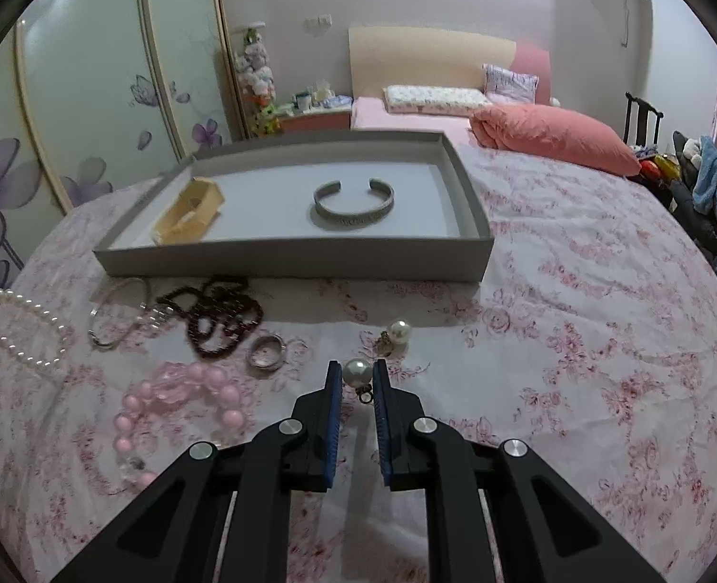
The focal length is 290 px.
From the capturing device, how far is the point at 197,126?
1.368m

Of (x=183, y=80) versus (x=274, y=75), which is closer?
(x=183, y=80)

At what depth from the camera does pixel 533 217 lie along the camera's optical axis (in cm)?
22.5

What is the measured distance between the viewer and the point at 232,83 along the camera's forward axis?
5.307ft

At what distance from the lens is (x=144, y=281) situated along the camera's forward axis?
7.98 inches

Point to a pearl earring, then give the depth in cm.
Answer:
(358, 372), 12.6 cm

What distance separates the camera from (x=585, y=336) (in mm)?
141

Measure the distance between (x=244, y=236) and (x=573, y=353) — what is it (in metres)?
0.251

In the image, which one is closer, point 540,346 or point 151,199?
point 540,346

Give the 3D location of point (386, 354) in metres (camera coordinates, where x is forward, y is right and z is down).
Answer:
(0.148, 0.014, 0.032)

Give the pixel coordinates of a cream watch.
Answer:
[189,216]

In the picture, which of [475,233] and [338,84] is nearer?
[475,233]

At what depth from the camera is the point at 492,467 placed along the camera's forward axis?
0.064 m

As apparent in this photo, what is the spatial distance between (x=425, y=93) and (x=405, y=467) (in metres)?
1.937

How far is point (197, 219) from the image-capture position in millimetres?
214

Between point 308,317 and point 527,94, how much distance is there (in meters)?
2.269

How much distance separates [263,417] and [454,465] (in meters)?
0.098

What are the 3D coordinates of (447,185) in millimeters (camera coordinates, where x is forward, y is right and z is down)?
(258, 84, -100)

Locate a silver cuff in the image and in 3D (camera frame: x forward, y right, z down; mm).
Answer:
[353, 211], at (237, -4, -66)

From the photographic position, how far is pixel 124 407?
0.416 feet
